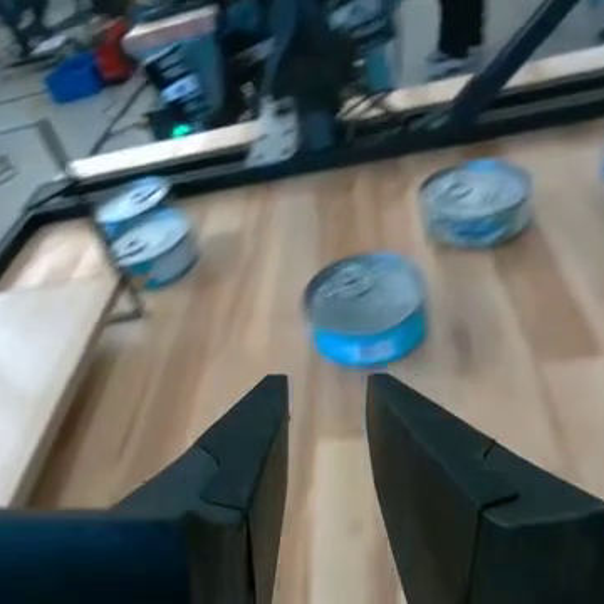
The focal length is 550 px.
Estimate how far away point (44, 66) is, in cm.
482.1
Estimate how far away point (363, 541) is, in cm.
27.8
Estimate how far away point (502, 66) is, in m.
0.543
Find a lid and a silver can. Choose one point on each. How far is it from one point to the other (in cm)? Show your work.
Lid: pixel (364, 294), depth ≈ 37.8 cm
Silver can: pixel (155, 250), depth ≈ 49.6 cm
Difference in the image plane ≈ 17.9 cm
Depth difference = 49.6 − 37.8 = 11.8 cm
Total distance = √(difference in the image plane² + depth difference²) = √(17.9² + 11.8²) = 21.4 cm
